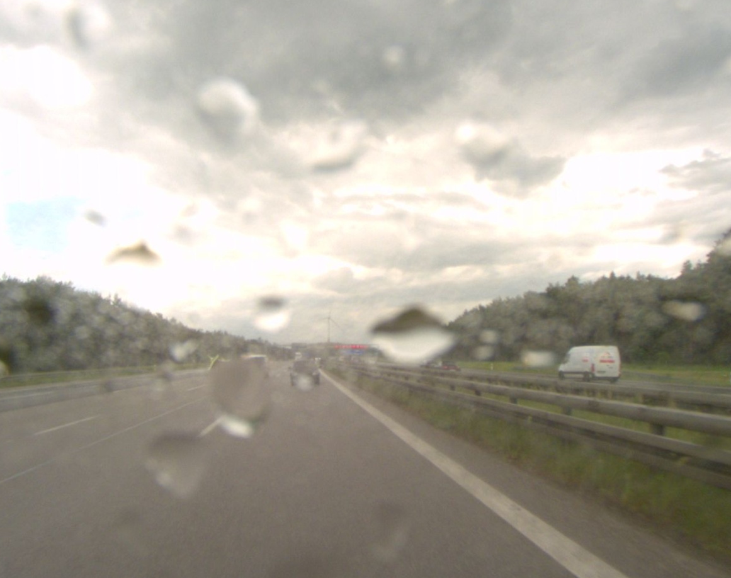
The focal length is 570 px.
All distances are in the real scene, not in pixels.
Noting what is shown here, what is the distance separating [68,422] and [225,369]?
109 feet

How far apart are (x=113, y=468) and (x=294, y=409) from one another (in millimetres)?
9025

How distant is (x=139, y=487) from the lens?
691 cm

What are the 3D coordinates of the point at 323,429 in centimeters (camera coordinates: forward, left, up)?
(1269, 107, -321)

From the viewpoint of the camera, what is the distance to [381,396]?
20.6m

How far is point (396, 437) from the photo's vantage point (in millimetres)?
11430

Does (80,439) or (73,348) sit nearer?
(80,439)

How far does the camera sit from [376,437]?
1135 cm

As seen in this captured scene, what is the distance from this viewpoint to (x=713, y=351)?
72.9 meters

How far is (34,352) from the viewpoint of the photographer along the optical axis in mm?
65927

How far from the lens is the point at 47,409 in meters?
18.7

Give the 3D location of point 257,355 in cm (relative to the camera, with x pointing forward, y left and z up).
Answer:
(4400, 885, -532)

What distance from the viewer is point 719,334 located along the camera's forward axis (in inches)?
3062

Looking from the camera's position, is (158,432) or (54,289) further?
(54,289)

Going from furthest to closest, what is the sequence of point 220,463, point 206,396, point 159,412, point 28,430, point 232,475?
point 206,396 > point 159,412 > point 28,430 > point 220,463 > point 232,475

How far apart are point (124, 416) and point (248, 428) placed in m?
5.41

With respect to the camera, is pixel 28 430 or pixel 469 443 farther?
pixel 28 430

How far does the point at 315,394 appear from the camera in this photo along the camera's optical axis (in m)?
23.7

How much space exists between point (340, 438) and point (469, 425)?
8.17ft

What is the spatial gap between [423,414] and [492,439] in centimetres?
463

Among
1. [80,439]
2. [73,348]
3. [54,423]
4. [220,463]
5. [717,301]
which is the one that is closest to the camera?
[220,463]

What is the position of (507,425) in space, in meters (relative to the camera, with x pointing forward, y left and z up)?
(9.16, -2.14, -2.17)

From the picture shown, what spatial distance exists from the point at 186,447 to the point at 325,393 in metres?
14.6
